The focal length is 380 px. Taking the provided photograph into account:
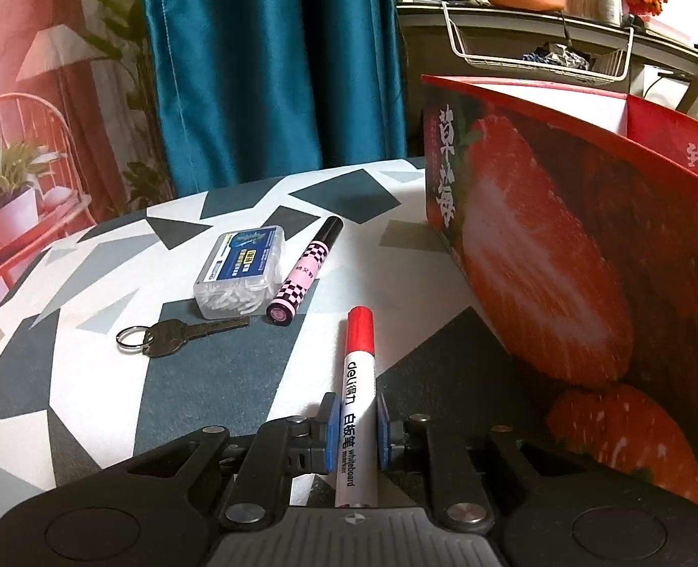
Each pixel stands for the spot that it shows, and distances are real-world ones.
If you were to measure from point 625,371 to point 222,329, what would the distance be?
0.688ft

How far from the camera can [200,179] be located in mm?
476

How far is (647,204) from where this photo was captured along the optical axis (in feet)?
0.240

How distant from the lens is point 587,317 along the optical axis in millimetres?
109

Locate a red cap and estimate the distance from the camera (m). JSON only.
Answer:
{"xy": [360, 331], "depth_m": 0.183}

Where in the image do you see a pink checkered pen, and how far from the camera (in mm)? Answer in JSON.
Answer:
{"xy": [306, 271], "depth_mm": 244}

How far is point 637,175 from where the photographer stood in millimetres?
75

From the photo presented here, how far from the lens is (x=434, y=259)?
268mm

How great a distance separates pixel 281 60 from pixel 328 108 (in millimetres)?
108

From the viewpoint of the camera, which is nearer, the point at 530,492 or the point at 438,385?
the point at 530,492

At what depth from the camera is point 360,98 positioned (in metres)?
0.486

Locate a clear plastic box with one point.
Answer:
[240,271]

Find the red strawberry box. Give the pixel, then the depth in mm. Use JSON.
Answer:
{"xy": [564, 256], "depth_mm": 119}

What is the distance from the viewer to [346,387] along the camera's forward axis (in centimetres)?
14.9

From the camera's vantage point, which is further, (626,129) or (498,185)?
(626,129)

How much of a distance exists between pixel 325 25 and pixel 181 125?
0.230m

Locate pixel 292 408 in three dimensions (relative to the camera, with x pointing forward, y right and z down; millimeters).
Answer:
(171, -27, 59)

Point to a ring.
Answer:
(120,342)

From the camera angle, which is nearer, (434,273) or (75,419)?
(75,419)

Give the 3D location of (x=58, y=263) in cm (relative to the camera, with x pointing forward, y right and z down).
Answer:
(35.4, -34.8, -3.2)

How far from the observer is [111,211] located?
836mm

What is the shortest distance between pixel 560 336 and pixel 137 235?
0.410 metres

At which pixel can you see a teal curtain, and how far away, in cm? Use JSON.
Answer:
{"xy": [273, 75], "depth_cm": 40.5}
